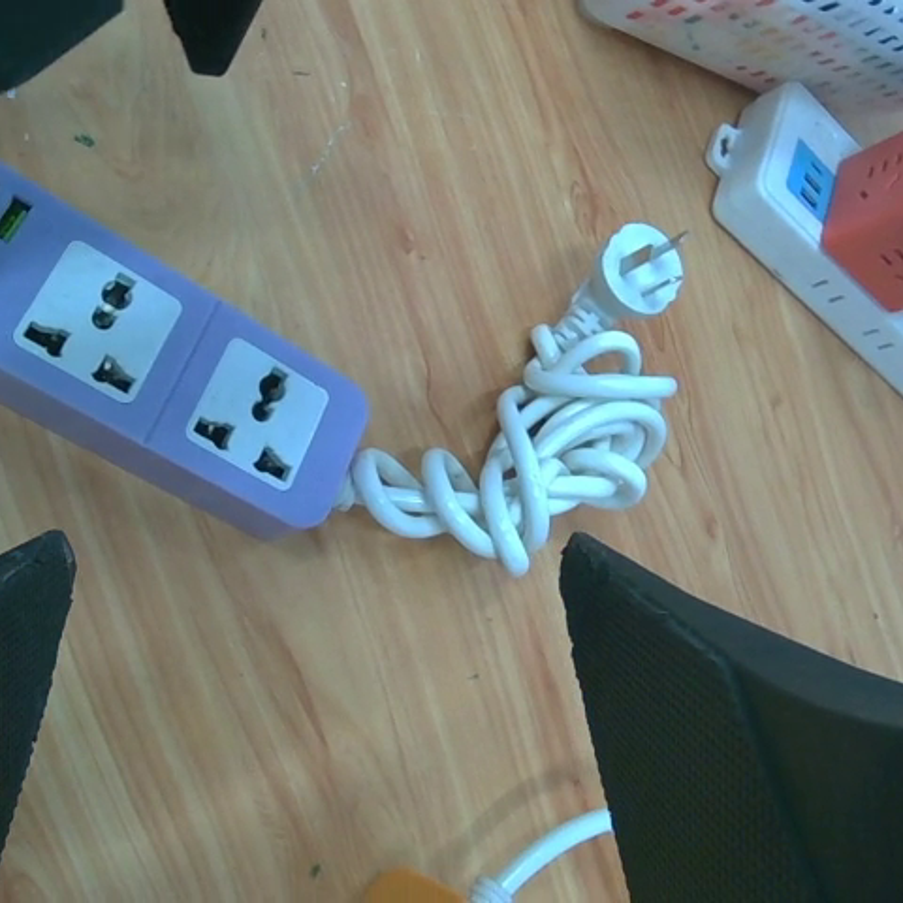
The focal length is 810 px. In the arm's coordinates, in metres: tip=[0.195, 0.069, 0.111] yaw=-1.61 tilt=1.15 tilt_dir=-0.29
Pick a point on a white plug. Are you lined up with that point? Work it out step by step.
White plug: at (627, 290)
Where the gripper would land if lowered vertically: (156, 579)
Error right in the picture ≈ 0.155 m
Error up in the picture ≈ 0.106 m
Picture right, in the arm's axes = (cos(yaw), sin(yaw)) = (cos(-1.61), sin(-1.61)) = (-0.039, -0.999)
Picture up, in the arm's axes = (-sin(yaw), cos(yaw)) = (0.999, -0.039)
Move = error right × picture right + error up × picture up = 0.155 × (-0.039, -0.999) + 0.106 × (0.999, -0.039) = (0.100, -0.159) m
Target = tip + move = (0.195, 0.069) + (0.100, -0.159) = (0.295, -0.090) m
Distance to move = √(0.100² + (-0.159)²) = 0.188 m
Lined up (within 0.02 m)? 0.188 ≥ 0.02, so no
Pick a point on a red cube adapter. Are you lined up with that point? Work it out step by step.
Red cube adapter: at (894, 245)
Where the gripper would land if lowered vertically: (156, 579)
Error right in the picture ≈ 0.303 m
Error up in the picture ≈ 0.152 m
Picture right, in the arm's axes = (cos(yaw), sin(yaw)) = (cos(-1.61), sin(-1.61)) = (-0.039, -0.999)
Picture up, in the arm's axes = (-sin(yaw), cos(yaw)) = (0.999, -0.039)
Move = error right × picture right + error up × picture up = 0.303 × (-0.039, -0.999) + 0.152 × (0.999, -0.039) = (0.140, -0.309) m
Target = tip + move = (0.195, 0.069) + (0.140, -0.309) = (0.335, -0.240) m
Distance to move = √(0.140² + (-0.309)²) = 0.339 m
Lined up (within 0.02 m)? 0.339 ≥ 0.02, so no
